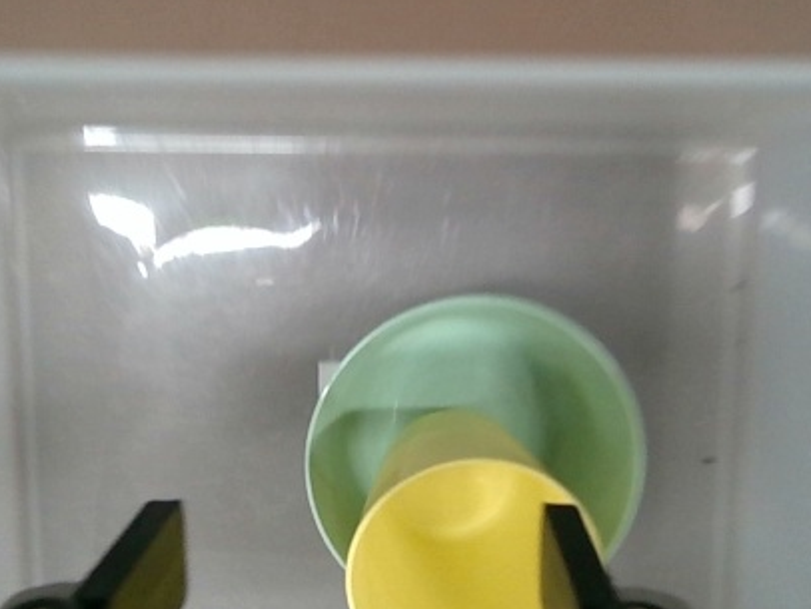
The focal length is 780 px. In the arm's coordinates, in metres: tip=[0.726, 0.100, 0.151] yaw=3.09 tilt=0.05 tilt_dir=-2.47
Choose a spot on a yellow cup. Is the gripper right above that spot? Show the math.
Yellow cup: at (446, 548)
Spot straight below the gripper: (371, 403)
Gap right in the picture ≈ 0.030 m
Gap up in the picture ≈ -0.056 m
Picture right, in the arm's axes = (cos(yaw), sin(yaw)) = (cos(3.09), sin(3.09)) = (-0.999, 0.052)
Picture up, in the arm's axes = (-sin(yaw), cos(yaw)) = (-0.052, -0.999)
Move = gap right · picture right + gap up · picture up = 0.030 · (-0.999, 0.052) + (-0.056) · (-0.052, -0.999) = (-0.027, 0.058) m
Target = tip + move = (0.726, 0.100) + (-0.027, 0.058) = (0.699, 0.158) m
Length of the move = √((-0.027)² + 0.058²) = 0.064 m
Lined up (within 0.02 m)? 0.064 ≥ 0.02, so no
